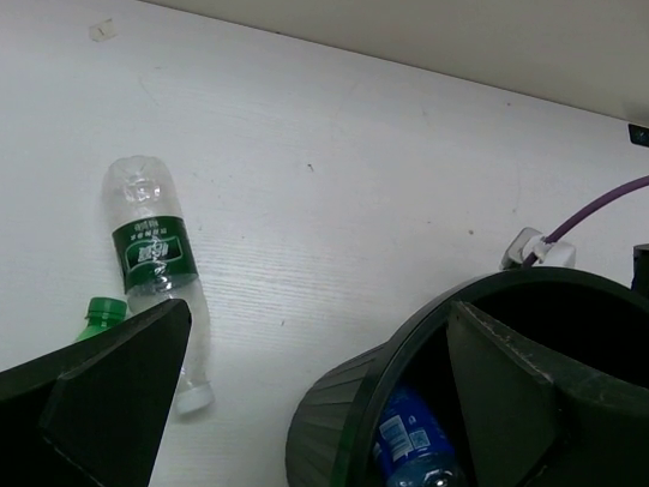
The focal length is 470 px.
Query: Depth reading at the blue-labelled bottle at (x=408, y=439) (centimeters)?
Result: ~38.2 cm
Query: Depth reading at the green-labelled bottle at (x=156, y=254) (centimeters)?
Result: ~40.0 cm
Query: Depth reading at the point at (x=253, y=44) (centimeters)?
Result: ~55.7 cm
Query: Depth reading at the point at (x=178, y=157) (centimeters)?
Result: ~49.2 cm
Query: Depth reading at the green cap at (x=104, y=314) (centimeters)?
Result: ~39.2 cm
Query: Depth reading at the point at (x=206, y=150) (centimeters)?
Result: ~50.3 cm
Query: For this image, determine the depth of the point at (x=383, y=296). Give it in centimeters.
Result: ~50.6 cm
